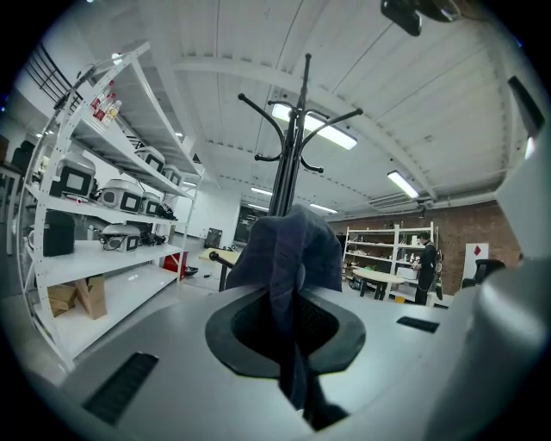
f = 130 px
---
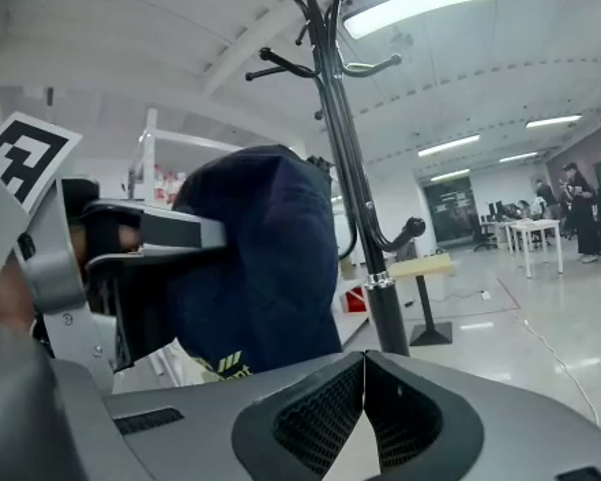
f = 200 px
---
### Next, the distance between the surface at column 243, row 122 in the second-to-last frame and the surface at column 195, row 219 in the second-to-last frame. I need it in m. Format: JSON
{"answer_m": 4.22}

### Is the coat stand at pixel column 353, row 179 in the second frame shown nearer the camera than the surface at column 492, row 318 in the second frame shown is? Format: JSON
{"answer": true}

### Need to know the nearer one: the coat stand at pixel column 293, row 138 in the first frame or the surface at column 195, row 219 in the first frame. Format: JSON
{"answer": "coat stand at pixel column 293, row 138 in the first frame"}

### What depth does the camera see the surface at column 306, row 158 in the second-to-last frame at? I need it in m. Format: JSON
{"answer_m": 2.55}

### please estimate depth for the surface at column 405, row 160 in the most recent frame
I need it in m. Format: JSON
{"answer_m": 4.22}

